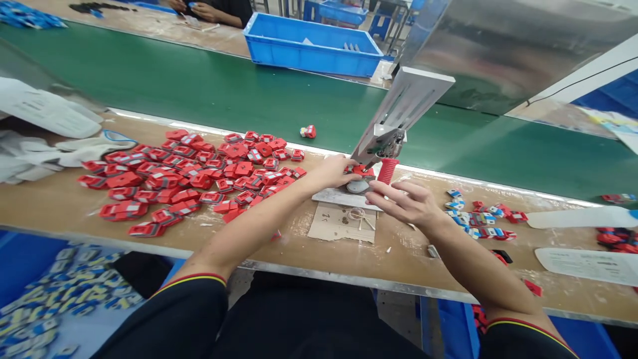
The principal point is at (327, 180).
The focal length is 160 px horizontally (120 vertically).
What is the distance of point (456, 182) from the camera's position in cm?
50.9

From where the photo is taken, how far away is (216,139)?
475 mm

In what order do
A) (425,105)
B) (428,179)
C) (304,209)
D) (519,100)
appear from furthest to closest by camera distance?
(519,100) > (428,179) > (304,209) > (425,105)

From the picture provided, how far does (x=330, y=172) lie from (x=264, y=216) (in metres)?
0.14

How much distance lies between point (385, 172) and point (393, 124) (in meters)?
0.13

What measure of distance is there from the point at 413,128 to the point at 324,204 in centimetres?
92.2

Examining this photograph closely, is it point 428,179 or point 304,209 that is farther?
point 428,179

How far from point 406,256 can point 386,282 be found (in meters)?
0.09

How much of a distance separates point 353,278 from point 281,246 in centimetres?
17.8

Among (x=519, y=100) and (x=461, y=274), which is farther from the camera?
(x=519, y=100)

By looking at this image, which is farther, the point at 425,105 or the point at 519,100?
the point at 519,100

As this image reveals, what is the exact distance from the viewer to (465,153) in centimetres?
113.3

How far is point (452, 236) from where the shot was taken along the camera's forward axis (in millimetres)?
248

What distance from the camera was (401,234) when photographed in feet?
1.30

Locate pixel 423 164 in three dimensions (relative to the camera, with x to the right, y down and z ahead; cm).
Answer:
(75.6, -16.3, 123.0)

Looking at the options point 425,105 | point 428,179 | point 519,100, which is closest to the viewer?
point 425,105

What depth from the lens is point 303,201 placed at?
268mm

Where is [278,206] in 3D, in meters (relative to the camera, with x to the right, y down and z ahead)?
(-0.077, 0.055, 0.245)

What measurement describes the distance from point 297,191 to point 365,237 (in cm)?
23.5

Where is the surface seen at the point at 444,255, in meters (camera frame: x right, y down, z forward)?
(0.201, 0.171, 0.268)

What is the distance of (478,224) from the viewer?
42.9 cm

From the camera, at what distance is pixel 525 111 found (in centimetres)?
91.2

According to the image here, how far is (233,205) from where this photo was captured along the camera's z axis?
0.34 metres
